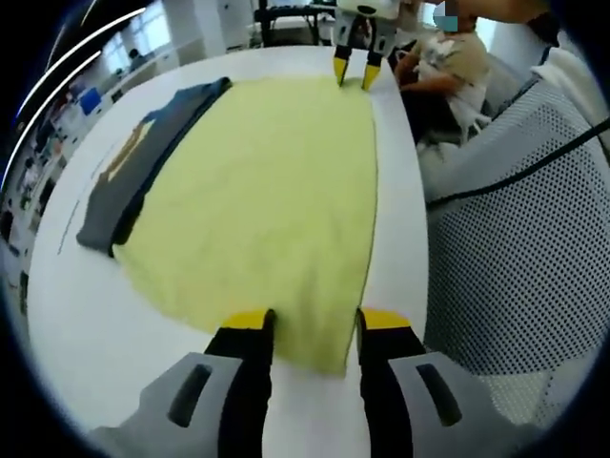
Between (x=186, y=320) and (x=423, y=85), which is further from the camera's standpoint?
(x=423, y=85)

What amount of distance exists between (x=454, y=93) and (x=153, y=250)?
1.051 m

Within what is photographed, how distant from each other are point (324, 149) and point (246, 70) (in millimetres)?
328

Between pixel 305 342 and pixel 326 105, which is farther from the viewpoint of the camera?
pixel 326 105

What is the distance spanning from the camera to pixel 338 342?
11.1cm

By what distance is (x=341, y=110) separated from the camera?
0.219 m

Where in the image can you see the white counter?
(76, 324)

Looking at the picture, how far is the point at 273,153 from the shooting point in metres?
0.184

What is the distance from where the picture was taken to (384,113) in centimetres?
22.0

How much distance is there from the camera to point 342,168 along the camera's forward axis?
173 mm

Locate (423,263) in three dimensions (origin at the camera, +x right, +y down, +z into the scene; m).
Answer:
(0.082, 0.028, 0.133)

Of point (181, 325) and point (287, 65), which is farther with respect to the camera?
point (287, 65)

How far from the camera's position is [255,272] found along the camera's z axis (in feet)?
0.434

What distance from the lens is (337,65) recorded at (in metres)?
0.226

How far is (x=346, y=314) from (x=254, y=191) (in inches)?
4.69

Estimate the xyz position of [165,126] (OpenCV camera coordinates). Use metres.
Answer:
(-0.230, -0.154, 0.224)

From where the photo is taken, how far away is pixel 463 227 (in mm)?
128

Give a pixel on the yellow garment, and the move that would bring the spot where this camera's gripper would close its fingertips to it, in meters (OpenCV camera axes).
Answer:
[276,191], offset (-0.027, -0.079, 0.038)

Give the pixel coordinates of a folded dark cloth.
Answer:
(124, 181)

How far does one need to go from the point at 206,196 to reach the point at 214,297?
90 mm
